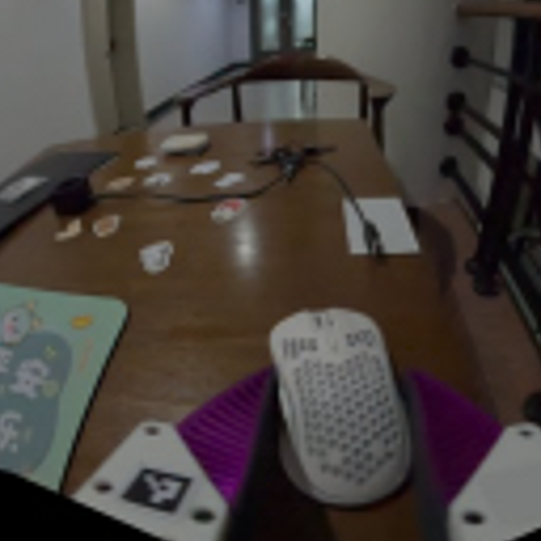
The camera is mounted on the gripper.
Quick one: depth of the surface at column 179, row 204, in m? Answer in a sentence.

The camera sees the surface at column 179, row 204 at a depth of 0.403 metres.

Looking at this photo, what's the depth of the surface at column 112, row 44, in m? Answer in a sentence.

Along the camera's viewing axis, the surface at column 112, row 44 is 2.946 metres out.

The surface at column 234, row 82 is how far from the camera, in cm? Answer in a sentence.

In camera coordinates, the surface at column 234, row 82 has a depth of 117.1 centimetres.

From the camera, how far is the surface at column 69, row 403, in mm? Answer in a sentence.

Measured from the camera, the surface at column 69, row 403 is 202 millimetres away.

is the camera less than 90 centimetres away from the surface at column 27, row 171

yes

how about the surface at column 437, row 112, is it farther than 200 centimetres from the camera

no

